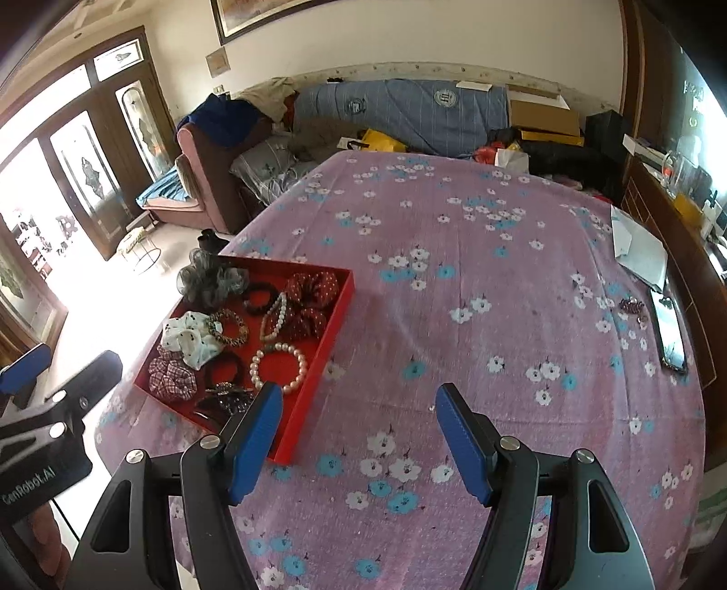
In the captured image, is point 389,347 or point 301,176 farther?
point 301,176

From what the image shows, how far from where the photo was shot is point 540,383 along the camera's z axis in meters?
0.252

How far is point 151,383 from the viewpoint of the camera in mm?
271

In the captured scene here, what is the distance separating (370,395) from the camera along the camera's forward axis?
275 mm

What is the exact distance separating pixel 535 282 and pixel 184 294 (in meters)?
0.485

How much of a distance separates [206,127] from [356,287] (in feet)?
5.357

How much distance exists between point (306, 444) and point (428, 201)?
44.6 centimetres

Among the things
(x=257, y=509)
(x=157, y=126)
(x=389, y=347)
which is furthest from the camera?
(x=157, y=126)

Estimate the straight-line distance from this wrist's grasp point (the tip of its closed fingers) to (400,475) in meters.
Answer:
0.149

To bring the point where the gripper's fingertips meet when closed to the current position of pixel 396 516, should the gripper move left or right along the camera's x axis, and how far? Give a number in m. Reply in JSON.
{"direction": "right", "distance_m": 0.032}

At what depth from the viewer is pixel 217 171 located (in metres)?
1.460

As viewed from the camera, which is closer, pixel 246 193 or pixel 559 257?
pixel 559 257

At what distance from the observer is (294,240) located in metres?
0.448

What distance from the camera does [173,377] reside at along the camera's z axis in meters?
0.274

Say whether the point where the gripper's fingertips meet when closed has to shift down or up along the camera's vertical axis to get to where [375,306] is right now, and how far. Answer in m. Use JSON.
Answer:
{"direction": "up", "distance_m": 0.045}

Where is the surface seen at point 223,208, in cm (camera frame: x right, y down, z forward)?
(-92.6, -72.1, 165.8)

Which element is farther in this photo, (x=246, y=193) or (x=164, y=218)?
(x=164, y=218)

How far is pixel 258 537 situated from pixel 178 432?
0.513 ft

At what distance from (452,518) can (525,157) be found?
1214 millimetres

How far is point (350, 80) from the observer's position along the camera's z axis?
143.4 centimetres

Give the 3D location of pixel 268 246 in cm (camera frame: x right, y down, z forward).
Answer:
(-15.3, -11.3, 44.7)

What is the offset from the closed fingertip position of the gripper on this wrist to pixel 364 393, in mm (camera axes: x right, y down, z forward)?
(5, 45, 148)

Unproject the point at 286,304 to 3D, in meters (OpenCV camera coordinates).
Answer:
(-0.086, -0.011, 0.323)

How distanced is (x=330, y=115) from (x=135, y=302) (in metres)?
1.955

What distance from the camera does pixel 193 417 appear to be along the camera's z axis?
0.267 meters

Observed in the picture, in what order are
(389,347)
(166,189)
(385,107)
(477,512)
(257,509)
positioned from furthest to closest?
(166,189), (385,107), (389,347), (257,509), (477,512)

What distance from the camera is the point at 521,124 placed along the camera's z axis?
85.0cm
